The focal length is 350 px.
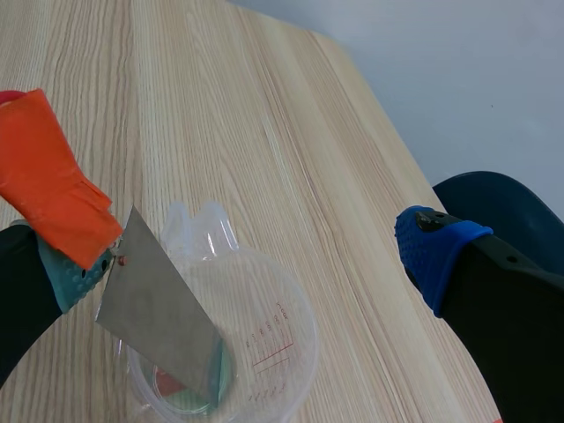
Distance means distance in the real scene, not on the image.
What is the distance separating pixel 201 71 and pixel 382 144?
27.3 cm

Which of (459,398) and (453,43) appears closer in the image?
(459,398)

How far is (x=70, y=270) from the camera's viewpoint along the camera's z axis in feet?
0.297

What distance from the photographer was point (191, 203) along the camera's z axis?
30.4cm

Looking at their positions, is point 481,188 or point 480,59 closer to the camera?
point 481,188

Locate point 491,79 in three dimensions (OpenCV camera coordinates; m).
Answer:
(0.384, -0.244, 0.642)

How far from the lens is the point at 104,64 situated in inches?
14.27

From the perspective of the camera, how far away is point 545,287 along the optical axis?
0.063m

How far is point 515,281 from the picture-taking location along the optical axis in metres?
0.069

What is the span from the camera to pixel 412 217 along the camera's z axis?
0.103 metres

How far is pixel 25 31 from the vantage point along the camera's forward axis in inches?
13.51

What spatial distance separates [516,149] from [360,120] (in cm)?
40.6

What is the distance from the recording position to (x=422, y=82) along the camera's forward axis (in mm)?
684

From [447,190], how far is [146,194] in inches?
16.10

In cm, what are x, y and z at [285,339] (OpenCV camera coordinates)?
(-0.2, 10.0, 26.5)

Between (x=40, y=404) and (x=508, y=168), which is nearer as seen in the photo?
(x=40, y=404)

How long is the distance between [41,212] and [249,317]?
207 millimetres
